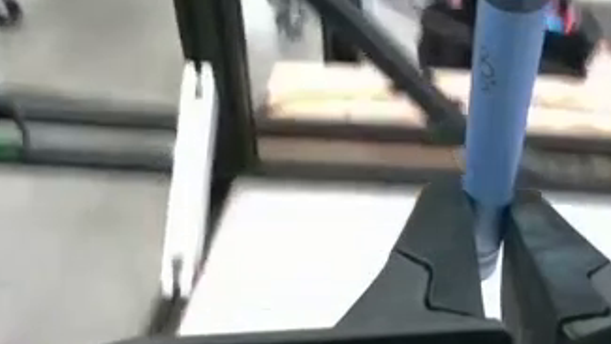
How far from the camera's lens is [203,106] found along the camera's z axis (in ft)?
1.478

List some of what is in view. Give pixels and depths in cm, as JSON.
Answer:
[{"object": "blue crayon", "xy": [506, 14], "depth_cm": 6.9}]

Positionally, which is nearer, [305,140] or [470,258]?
[470,258]

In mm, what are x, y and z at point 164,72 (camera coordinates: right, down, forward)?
(-458, -338, 2138)

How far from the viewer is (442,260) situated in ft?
0.240

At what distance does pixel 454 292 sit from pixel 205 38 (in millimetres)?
390

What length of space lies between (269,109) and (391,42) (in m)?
0.175

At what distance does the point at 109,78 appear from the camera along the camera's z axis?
211.8cm

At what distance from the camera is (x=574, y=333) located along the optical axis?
0.196ft

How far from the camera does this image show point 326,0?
0.398 meters

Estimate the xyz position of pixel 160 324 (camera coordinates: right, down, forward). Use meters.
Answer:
(-0.088, 0.095, 0.423)

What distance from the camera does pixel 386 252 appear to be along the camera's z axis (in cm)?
45.4

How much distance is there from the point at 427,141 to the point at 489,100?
45.2 centimetres

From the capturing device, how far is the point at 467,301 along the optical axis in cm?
6.3

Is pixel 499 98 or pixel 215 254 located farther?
pixel 215 254

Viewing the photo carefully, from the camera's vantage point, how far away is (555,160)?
0.483 metres

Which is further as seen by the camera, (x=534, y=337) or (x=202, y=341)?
(x=534, y=337)
